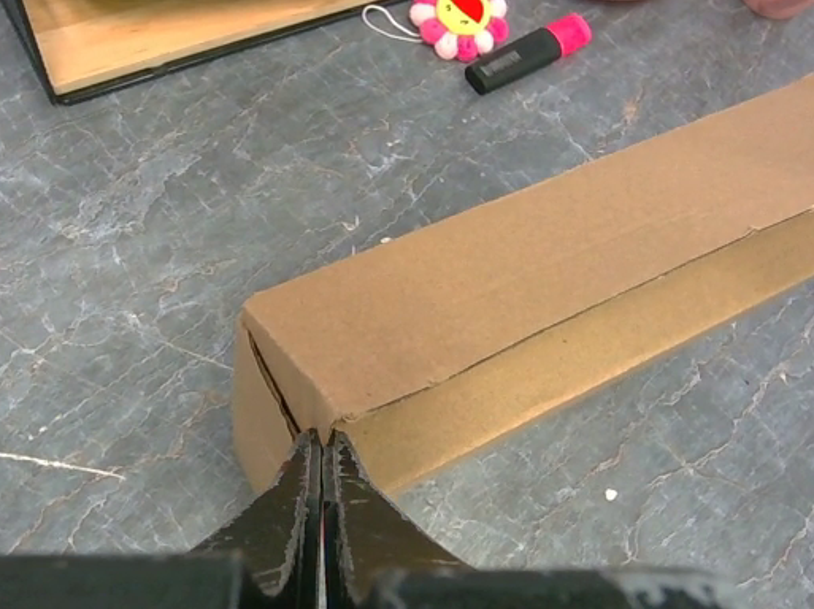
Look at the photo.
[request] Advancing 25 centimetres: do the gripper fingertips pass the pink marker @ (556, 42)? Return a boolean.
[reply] false
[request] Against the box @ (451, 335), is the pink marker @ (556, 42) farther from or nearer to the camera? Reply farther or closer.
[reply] farther
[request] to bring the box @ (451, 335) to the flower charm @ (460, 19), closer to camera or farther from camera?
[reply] farther
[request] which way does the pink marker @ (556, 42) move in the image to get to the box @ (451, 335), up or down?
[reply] down
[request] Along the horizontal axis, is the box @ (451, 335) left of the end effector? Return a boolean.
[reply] false
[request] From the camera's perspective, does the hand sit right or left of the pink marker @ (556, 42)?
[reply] left
